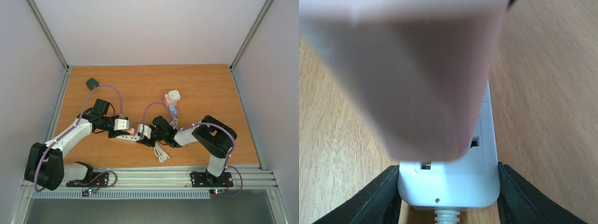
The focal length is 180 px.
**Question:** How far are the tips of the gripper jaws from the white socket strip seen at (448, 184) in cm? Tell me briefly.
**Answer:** About 1.1 cm straight-line.

